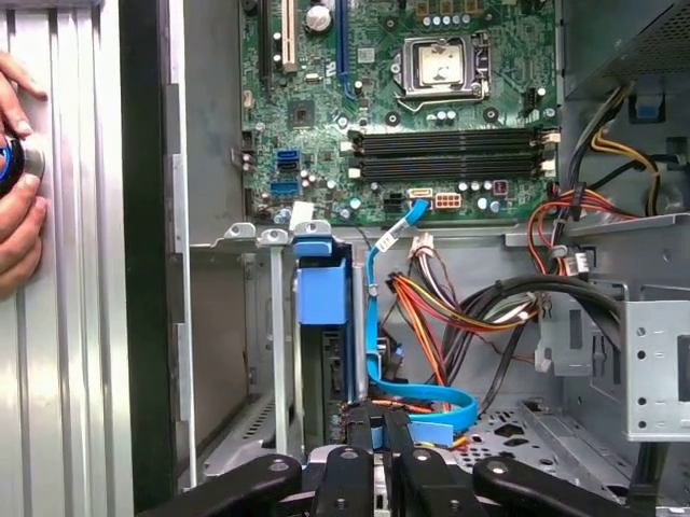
Measure the spot at pixel [559, 239] to the motherboard at [421, 108], straight line. Measure in centimetres. No need to be exact. -> 14
Measure the spot at pixel [30, 484] to the spot at pixel [640, 193], straight line. Measure in centimetres. No need to be exact. -> 58
Measure the spot at pixel [358, 195] to the spot at pixel [551, 355], straight line. Measure in centimetres. No need to be exact. -> 18
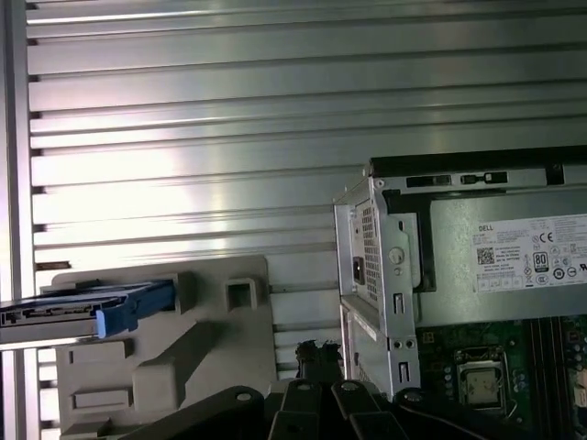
Measure the disk at [83, 307] to the spot at pixel [534, 223], straight line. Measure in centimetres. No need to be exact. -> 28
Measure the spot at pixel [31, 412] to the grey fixture at [193, 357], straight line. Measure in centimetres. No need to be exact. -> 22
Measure the spot at pixel [238, 100] to the spot at pixel [310, 397], straight line. Measure in centimetres. No need to be exact. -> 34
